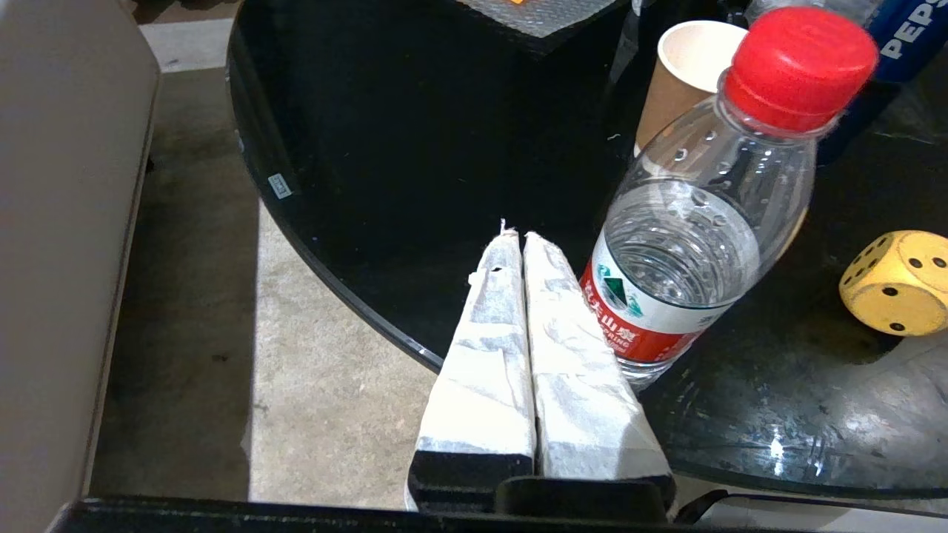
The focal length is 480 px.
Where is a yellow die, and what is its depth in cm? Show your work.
Pixel: (898, 283)
Endpoints: (893, 231), (893, 334)
Span in pixels = 334 - 231 = 103 px
True span ≈ 6.7 cm
Depth = focal length · true span / span in pixels = 480 · 6.7 / 103 = 31.2 cm
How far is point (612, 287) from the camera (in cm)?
20.6
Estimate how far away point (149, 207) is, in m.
0.891
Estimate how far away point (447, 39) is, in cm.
47.6
